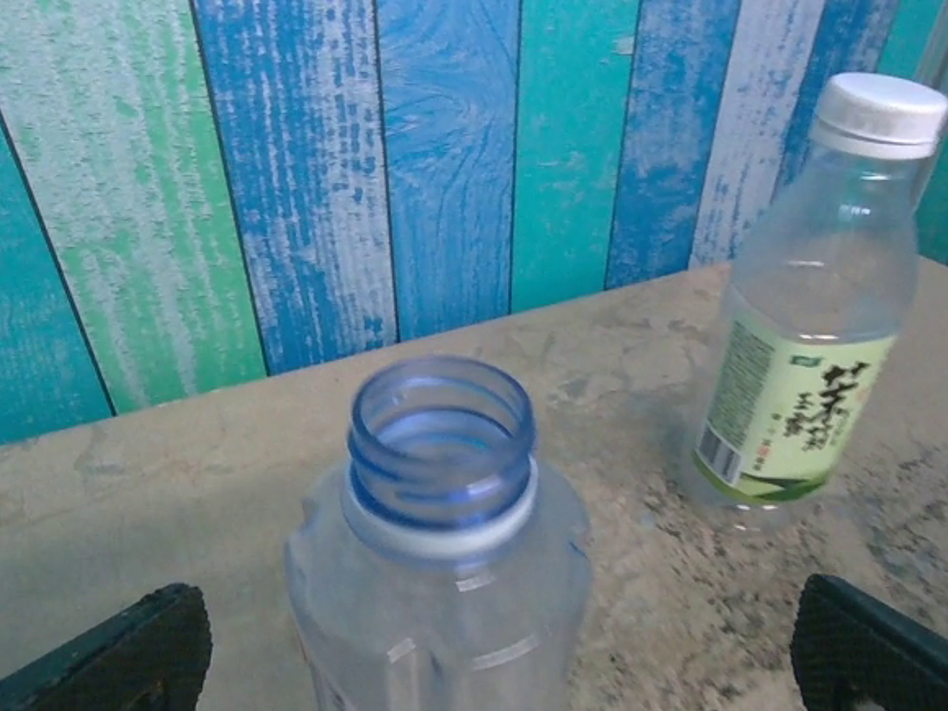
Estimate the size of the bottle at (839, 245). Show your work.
Real size ≈ 20.3 cm
Opposite edges: (712, 524), (914, 84)
Apparent size = √((914 − 712)² + (524 − 84)²) = 484 px
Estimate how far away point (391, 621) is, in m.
0.10
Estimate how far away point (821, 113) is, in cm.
22.3
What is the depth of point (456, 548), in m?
0.10
